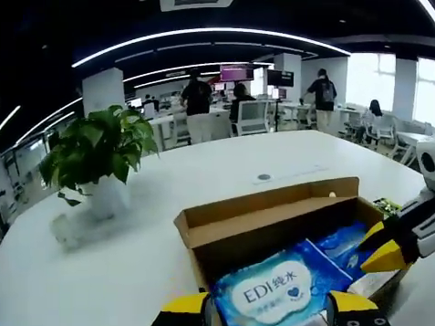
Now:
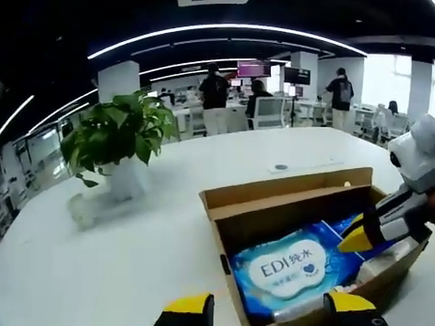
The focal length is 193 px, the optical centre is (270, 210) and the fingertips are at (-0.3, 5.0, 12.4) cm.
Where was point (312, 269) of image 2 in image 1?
[296, 293]
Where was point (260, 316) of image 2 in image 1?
out of view
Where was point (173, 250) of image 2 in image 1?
[157, 273]
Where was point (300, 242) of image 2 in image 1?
[284, 263]
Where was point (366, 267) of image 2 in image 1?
[353, 290]
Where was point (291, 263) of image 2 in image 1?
[275, 287]
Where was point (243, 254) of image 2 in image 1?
[224, 279]
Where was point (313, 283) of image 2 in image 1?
[298, 307]
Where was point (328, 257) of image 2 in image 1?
[314, 278]
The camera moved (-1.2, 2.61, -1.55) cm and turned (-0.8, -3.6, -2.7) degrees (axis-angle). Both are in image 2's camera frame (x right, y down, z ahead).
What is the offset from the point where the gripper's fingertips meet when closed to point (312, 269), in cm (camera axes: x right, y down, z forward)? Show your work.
Same point in image 1: (296, 293)
Lens distortion: too large to triangulate
Depth ≈ 24.6 cm
Right of the camera ≈ 5.6 cm
Down from the camera ≈ 8.0 cm
From the fingertips = (right, down, depth) - fingertips = (5.6, 8.0, 24.6) - (-0.3, 5.0, 12.4) = (5.9, 3.0, 12.2) cm
Between the fingers? no
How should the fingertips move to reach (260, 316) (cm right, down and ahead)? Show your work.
Same point in image 1: out of view, so can't triangulate
Depth ≈ 18.8 cm
Right of the camera ≈ -1.1 cm
Down from the camera ≈ 11.6 cm
From the fingertips = (right, down, depth) - fingertips = (-1.1, 11.6, 18.8) - (-0.3, 5.0, 12.4) = (-0.8, 6.6, 6.4) cm
Between the fingers? no
